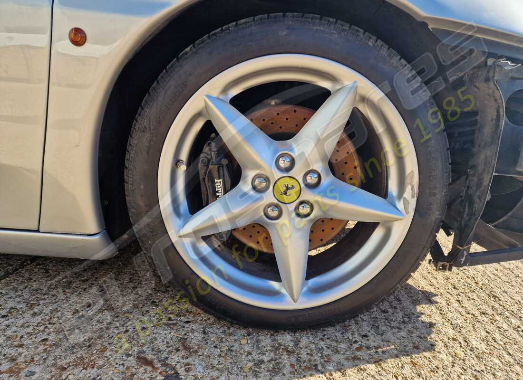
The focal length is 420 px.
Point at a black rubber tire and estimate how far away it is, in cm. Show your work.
Location: (243, 50)
Edge pixels: (146, 97), (439, 225)
Size in the image = √((439 − 146)² + (225 − 97)²) = 320 px
Physical size ≈ 61.0 cm
Distance = focal length × physical size ÷ size in the image = 420 × 61.0 ÷ 320 = 80.1 cm
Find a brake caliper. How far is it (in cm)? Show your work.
Location: (214, 171)
Edge pixels: (213, 201), (214, 134)
Size in the image = √((214 − 213)² + (201 − 134)²) = 67 px
Physical size ≈ 14.1 cm
Distance = focal length × physical size ÷ size in the image = 420 × 14.1 ÷ 67 = 88.4 cm
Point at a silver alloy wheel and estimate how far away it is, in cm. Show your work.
Location: (304, 161)
Edge pixels: (170, 238), (404, 128)
Size in the image = √((404 − 170)² + (238 − 128)²) = 259 px
Physical size ≈ 50.9 cm
Distance = focal length × physical size ÷ size in the image = 420 × 50.9 ÷ 259 = 82.5 cm
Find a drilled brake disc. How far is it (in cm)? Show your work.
Location: (338, 162)
Edge pixels: (303, 108), (308, 248)
Size in the image = √((308 − 303)² + (248 − 108)²) = 140 px
Physical size ≈ 29.8 cm
Distance = focal length × physical size ÷ size in the image = 420 × 29.8 ÷ 140 = 89.4 cm
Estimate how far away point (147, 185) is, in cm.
82.3
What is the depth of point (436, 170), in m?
0.807
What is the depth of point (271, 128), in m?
0.881
